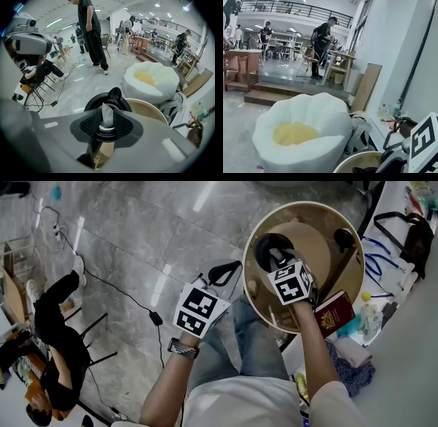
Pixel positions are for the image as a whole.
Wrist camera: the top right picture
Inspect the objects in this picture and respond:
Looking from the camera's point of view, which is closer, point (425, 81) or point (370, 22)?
point (425, 81)

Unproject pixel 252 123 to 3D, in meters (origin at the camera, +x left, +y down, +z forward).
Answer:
(1.004, 0.398, 1.322)

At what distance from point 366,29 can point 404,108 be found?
261.2 centimetres

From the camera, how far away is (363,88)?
202.7 cm

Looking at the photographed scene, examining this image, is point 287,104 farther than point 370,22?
No

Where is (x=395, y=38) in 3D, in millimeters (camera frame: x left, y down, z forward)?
(-801, -675, 1365)

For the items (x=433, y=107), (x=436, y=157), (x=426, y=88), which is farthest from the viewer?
(x=426, y=88)

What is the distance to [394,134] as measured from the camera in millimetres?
923

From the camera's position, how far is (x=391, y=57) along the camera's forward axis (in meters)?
1.355

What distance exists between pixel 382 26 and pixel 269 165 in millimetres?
2480

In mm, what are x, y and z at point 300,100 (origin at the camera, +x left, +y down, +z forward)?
(334, 140, 1280)

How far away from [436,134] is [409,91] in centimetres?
139.7

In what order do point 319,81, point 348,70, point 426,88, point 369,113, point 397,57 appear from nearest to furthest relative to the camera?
point 426,88 → point 397,57 → point 369,113 → point 348,70 → point 319,81

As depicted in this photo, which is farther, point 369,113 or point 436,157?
point 369,113

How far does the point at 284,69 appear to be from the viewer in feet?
11.737

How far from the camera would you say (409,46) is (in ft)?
3.874

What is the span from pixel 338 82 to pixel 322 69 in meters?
0.540

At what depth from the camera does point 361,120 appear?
1.064m

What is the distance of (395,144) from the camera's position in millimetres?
768

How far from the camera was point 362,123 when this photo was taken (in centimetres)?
104.9

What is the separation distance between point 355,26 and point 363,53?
14.113 feet

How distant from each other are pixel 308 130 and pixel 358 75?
68.71 inches

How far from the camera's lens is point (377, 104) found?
1.369 metres
